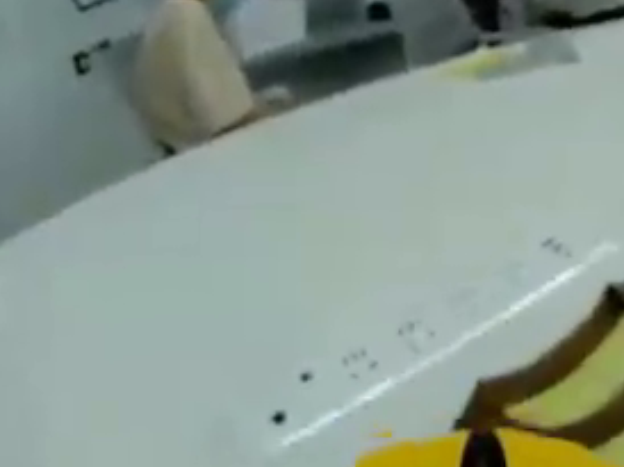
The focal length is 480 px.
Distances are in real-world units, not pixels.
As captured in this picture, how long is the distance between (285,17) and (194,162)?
60.25 inches

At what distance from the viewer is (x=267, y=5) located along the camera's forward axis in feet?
6.448

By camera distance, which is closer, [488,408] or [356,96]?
[488,408]

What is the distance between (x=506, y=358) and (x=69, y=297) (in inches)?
17.86

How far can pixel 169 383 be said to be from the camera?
0.334 metres

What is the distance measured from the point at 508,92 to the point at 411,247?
0.407 m

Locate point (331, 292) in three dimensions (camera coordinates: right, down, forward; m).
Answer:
(0.014, 0.045, 0.369)

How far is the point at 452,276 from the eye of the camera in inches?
13.43

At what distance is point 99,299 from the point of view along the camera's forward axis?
18.41 inches

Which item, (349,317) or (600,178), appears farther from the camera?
(600,178)

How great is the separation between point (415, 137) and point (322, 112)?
0.777 feet

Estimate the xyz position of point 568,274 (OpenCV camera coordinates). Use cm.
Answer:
(17.6, 3.0, 30.2)

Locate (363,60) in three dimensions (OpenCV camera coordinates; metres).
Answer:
(0.218, -0.840, 2.266)

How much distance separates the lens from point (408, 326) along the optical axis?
1.025 feet

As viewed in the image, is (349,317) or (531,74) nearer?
(349,317)

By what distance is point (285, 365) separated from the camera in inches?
12.43

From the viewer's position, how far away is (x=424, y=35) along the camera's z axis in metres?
1.442

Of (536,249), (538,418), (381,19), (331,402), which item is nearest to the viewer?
(538,418)

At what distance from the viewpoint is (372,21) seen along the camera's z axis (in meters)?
2.010

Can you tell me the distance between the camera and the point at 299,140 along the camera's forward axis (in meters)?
0.687

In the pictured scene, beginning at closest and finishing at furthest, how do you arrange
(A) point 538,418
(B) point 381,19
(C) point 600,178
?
1. (A) point 538,418
2. (C) point 600,178
3. (B) point 381,19

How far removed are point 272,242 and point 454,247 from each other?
175mm

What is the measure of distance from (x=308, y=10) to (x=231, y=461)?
2449 millimetres
